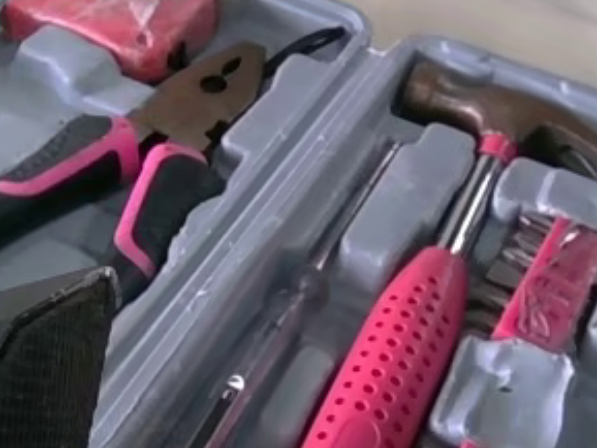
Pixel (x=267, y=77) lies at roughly 10.1 inches from the camera.
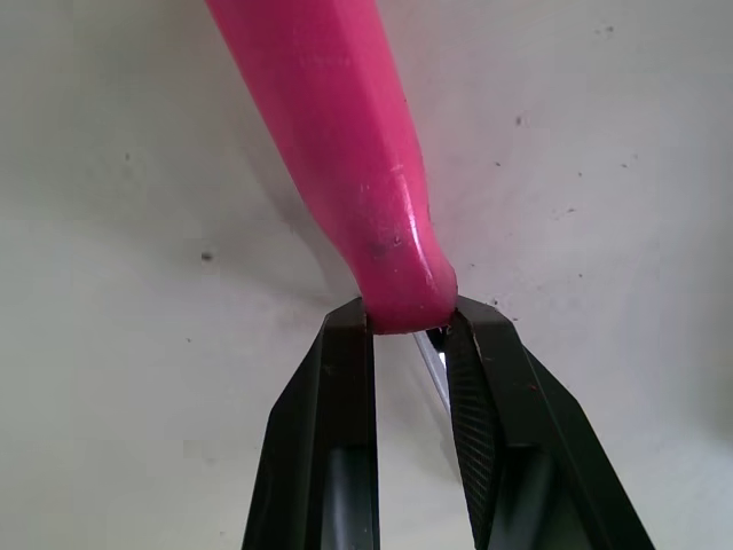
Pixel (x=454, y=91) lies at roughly 3.6 inches from the camera.
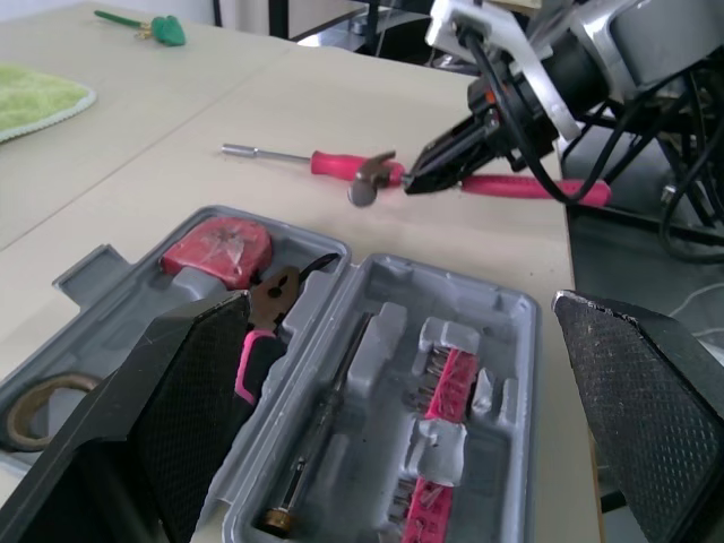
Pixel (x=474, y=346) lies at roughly 9.5 inches from the camera.
